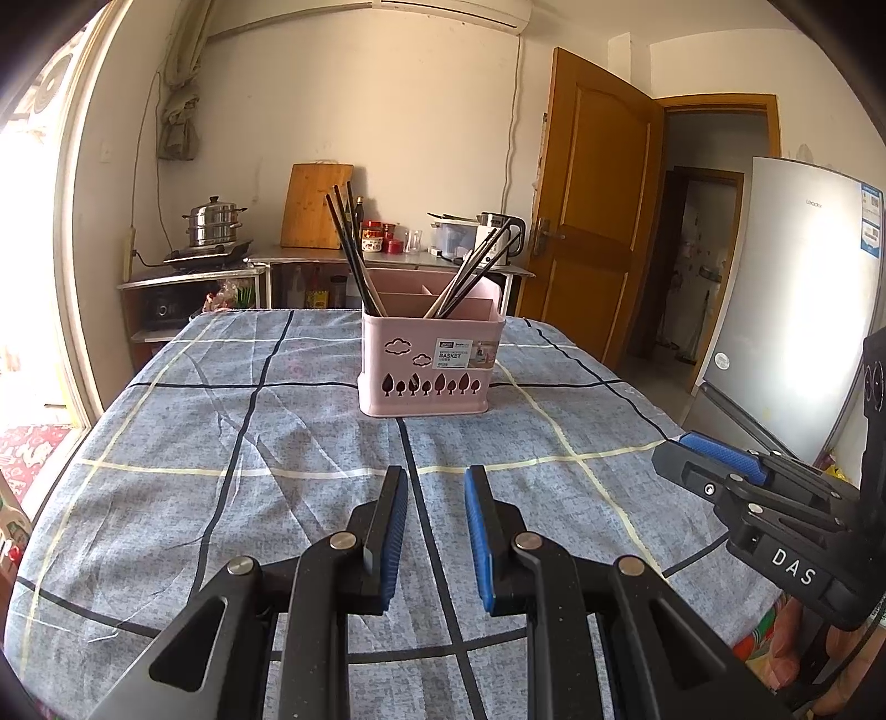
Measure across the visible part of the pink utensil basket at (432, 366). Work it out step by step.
Physical size ≈ 14.2 cm
Opposite edges: (362, 340), (497, 350)
Size in pixels = √((497 - 362)² + (350 - 340)²) = 135 px
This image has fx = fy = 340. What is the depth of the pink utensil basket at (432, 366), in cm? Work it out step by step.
Depth = focal length × physical size / size in pixels = 340 × 14.2 / 135 = 35.8 cm
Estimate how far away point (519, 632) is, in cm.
16.7
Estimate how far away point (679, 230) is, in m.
2.461
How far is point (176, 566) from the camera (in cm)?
15.6
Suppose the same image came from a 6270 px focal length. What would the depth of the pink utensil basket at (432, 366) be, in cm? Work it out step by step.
Depth = focal length × physical size / size in pixels = 6270 × 14.2 / 135 = 659.5 cm
